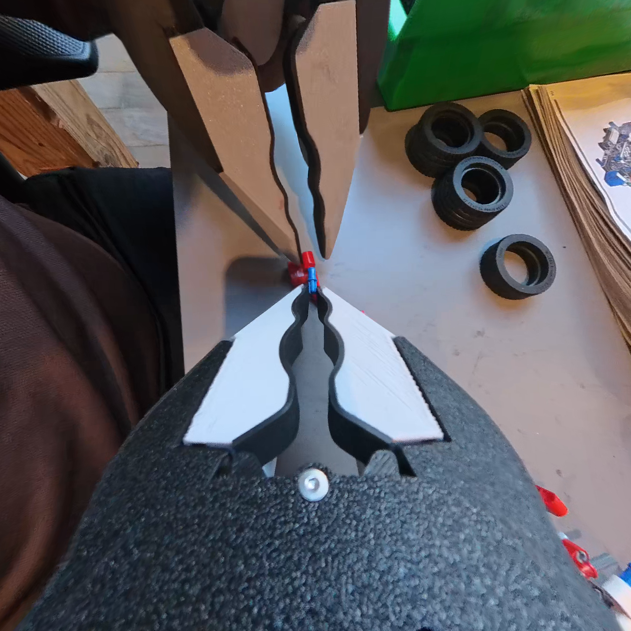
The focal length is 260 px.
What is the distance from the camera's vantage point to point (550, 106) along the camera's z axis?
7.94 inches

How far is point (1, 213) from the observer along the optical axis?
0.165 meters

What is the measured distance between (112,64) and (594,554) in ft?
5.365

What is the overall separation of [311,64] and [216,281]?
0.115 meters

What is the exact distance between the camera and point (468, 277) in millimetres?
181

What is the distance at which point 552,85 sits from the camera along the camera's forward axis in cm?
20.6

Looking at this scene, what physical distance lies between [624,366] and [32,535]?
14.43 inches

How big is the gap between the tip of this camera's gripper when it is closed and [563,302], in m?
0.176

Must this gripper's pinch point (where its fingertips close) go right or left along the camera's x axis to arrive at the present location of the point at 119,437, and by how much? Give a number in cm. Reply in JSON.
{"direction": "left", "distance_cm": 13.4}

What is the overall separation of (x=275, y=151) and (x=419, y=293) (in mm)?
141

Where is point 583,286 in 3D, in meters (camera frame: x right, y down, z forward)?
(0.191, -0.021, 0.188)

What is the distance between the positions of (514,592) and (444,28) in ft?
0.769

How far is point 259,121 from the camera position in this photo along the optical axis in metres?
0.106

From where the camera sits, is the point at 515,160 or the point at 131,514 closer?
the point at 131,514

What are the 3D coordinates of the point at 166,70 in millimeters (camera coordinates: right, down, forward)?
(-51, -83, 90)

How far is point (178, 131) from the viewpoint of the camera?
182mm

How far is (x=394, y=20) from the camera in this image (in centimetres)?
15.1

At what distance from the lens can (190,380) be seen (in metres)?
0.079

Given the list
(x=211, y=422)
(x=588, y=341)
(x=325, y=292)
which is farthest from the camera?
(x=588, y=341)

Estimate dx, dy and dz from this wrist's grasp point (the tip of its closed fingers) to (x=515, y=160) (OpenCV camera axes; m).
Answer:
(0.144, -0.097, 0.037)

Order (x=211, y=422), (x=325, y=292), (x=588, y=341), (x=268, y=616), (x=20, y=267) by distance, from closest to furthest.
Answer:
(x=268, y=616) < (x=211, y=422) < (x=325, y=292) < (x=20, y=267) < (x=588, y=341)

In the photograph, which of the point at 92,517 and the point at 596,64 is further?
the point at 596,64

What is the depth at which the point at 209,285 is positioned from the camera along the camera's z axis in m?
0.164

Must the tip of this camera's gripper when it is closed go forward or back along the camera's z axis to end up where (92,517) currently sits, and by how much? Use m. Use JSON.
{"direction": "back", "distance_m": 0.103}

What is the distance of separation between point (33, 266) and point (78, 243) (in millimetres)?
72

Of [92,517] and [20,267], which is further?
[20,267]

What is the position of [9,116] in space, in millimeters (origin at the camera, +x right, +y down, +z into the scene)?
(-609, -395, 526)
